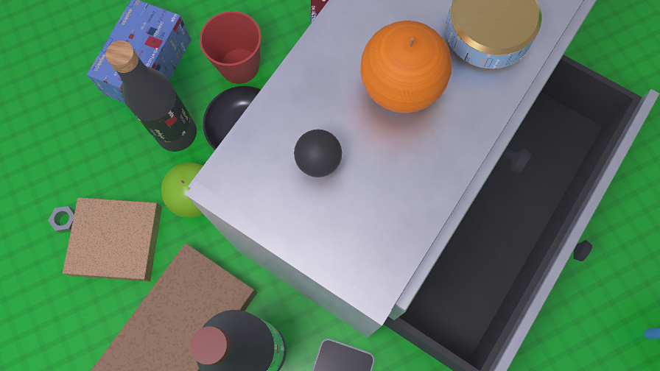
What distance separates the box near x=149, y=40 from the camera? 825 mm.
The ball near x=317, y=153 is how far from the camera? 502 mm.
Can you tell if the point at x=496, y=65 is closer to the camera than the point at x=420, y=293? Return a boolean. True
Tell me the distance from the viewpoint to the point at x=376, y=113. 557 mm.
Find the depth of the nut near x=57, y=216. 815 mm.
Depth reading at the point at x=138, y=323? 746 mm.
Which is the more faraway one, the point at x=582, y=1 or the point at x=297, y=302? The point at x=297, y=302.
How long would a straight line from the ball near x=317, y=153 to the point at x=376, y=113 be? 87 mm.
